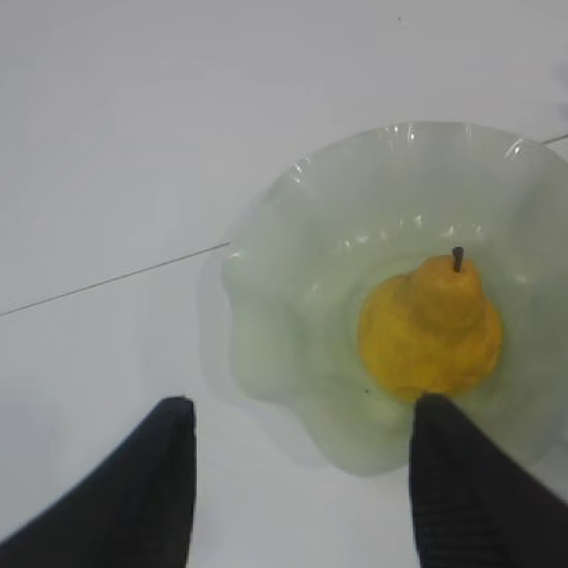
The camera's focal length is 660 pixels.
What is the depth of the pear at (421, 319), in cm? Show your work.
Physical size ≈ 6.8 cm
Endpoints: (399, 276), (459, 394)
Size in the image = sqrt((459 - 399)^2 + (394 - 276)^2) = 132 px
Distance = focal length * physical size / size in the image = 660 * 6.8 / 132 = 34.0 cm
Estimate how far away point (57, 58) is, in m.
0.626
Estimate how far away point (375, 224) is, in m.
0.432
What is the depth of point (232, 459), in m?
0.376
